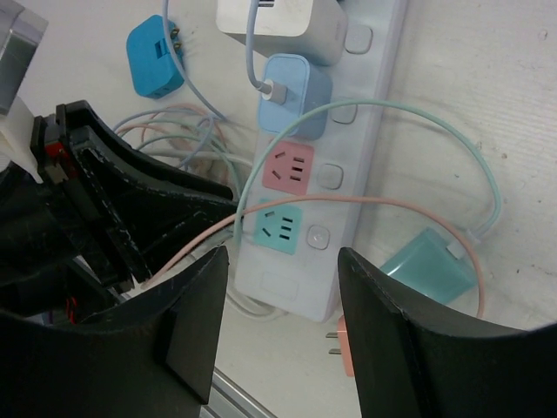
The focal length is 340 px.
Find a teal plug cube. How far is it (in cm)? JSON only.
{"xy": [422, 266], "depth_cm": 20.5}
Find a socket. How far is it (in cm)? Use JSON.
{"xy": [287, 171], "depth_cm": 23.5}
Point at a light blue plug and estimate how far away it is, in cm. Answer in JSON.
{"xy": [310, 86], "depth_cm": 18.7}
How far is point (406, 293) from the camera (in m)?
0.093
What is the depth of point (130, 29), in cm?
34.7
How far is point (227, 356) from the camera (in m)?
0.326
